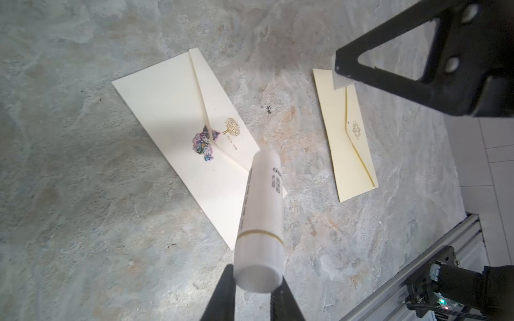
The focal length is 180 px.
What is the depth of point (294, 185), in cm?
27.5
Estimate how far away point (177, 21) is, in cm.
22.7
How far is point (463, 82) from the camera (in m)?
0.098
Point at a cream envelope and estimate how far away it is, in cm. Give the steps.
Position in the image: (174, 95)
Edge pixels: (171, 166), (240, 117)
Size in pixels = √((240 - 171)² + (166 - 117)²) = 85 px
True size ≈ 10.7 cm
Depth = focal length · true size / size in pixels = 180 · 10.7 / 85 = 22.7 cm
